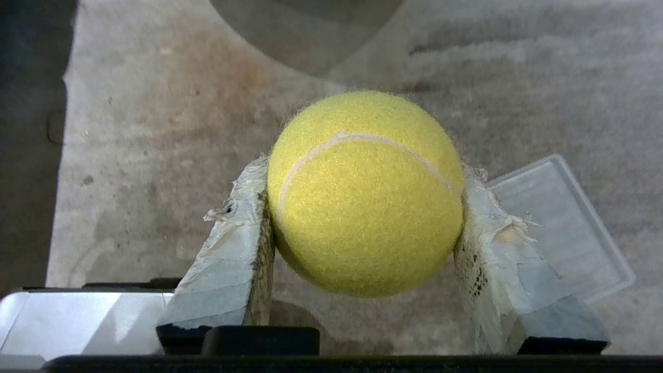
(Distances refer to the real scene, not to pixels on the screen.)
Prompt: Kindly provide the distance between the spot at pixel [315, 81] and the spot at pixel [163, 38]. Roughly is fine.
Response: They're about 39 centimeters apart.

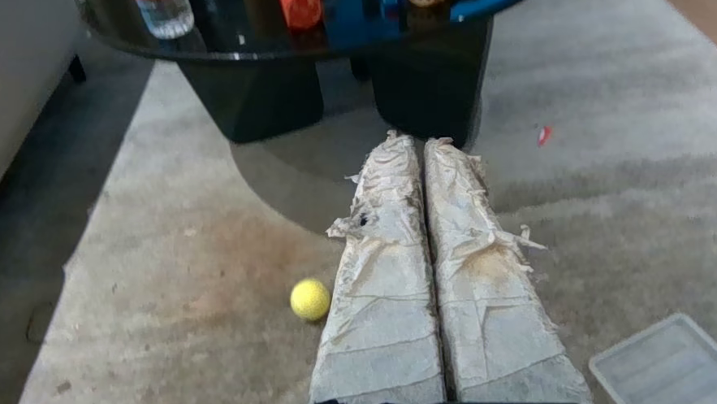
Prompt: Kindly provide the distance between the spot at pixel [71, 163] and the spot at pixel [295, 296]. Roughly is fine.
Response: They're about 77 centimeters apart.

